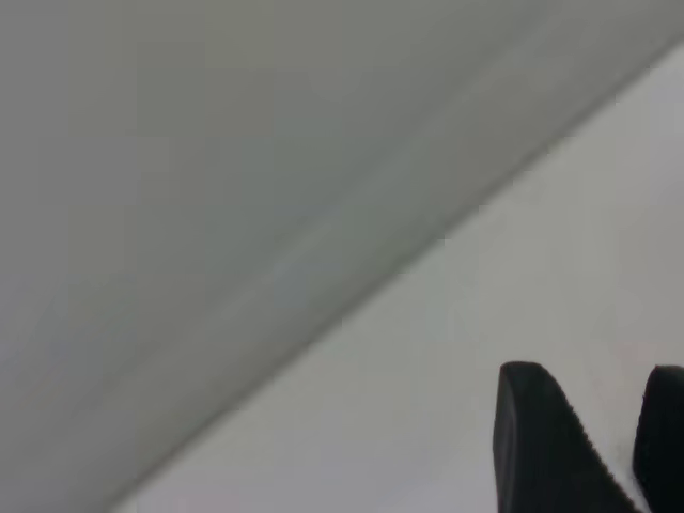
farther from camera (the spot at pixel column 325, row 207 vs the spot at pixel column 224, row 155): spot at pixel column 325, row 207
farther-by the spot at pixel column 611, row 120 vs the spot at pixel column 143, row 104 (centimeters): 14
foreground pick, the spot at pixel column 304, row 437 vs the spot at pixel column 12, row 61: spot at pixel column 12, row 61
